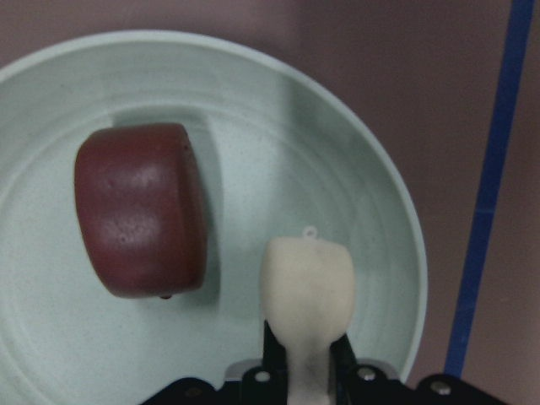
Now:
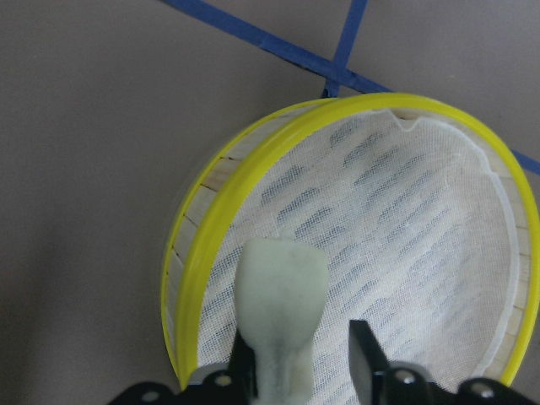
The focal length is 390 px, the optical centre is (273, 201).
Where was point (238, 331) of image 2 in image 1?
moved
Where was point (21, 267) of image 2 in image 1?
out of view
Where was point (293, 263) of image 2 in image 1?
moved
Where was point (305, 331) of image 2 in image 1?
moved
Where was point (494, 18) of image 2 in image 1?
out of view
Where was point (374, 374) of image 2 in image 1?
on the gripper
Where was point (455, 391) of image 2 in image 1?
on the gripper
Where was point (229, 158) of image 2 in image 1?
out of view
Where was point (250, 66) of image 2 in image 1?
out of view
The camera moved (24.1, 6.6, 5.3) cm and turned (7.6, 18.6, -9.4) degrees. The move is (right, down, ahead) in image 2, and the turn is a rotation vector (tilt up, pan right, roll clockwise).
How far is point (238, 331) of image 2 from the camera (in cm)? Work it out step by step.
In image 1: it moved, so can't triangulate
Estimated depth ≈ 13.9 cm
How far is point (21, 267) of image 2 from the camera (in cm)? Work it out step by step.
In image 1: out of view, so can't triangulate
Estimated depth ≈ 18.5 cm
